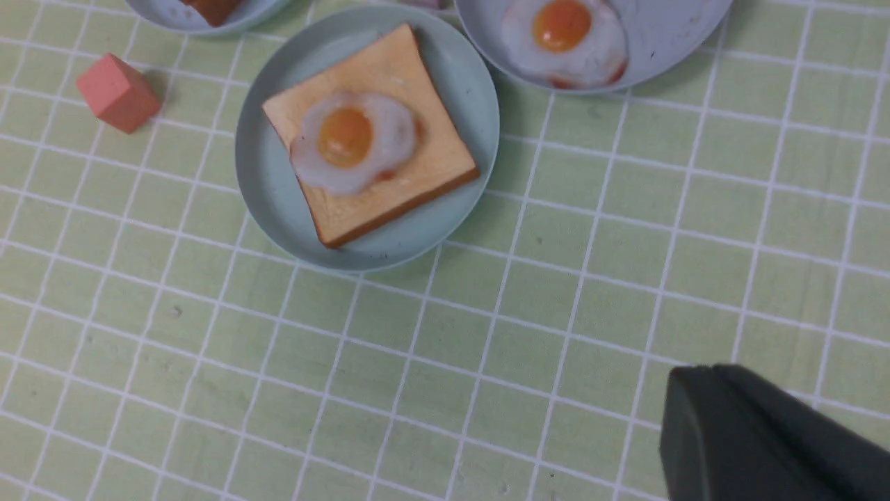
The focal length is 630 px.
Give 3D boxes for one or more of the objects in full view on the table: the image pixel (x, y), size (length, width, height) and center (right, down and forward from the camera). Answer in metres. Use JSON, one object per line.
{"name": "light blue plate", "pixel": [271, 193], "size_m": [0.186, 0.183, 0.019], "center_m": [-0.055, -0.078, 0.443]}
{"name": "pink block", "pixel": [117, 94], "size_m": [0.042, 0.041, 0.037], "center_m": [-0.241, -0.117, 0.488]}

